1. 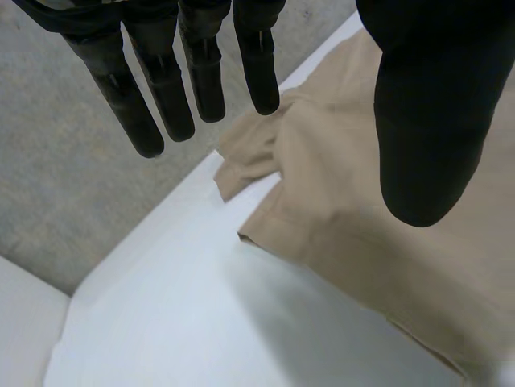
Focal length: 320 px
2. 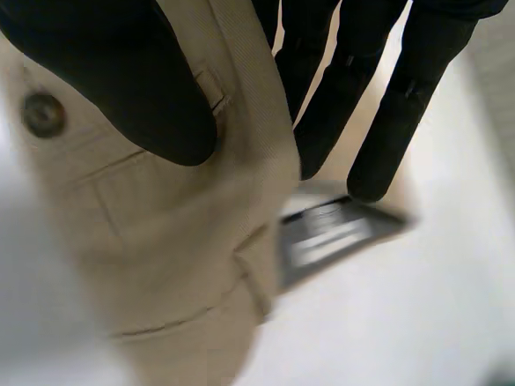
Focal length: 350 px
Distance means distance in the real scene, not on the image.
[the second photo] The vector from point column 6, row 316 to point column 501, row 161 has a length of 68.8 cm.
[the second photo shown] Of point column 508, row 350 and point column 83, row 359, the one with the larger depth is point column 508, row 350.
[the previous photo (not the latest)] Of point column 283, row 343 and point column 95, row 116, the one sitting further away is point column 95, row 116.
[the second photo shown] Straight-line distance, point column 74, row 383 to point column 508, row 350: 47.1 cm.
